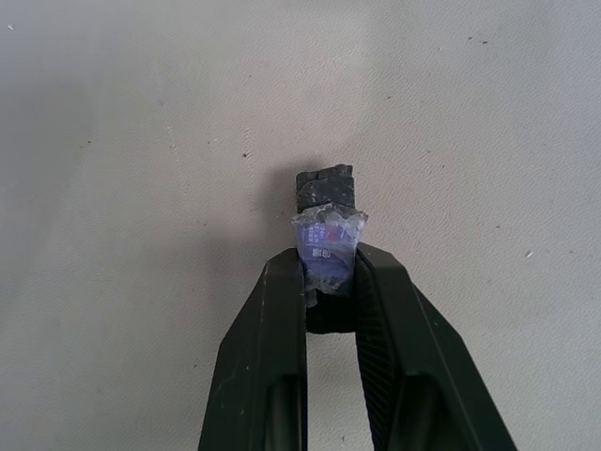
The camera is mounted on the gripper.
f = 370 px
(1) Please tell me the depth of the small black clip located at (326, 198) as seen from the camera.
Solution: 3.8 in
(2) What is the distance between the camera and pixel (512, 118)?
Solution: 4.5 in
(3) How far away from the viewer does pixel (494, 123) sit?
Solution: 4.5 in
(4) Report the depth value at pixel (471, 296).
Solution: 4.3 in
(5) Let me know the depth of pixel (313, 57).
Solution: 4.6 in
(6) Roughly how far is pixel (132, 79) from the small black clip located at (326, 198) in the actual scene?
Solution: 3.0 in
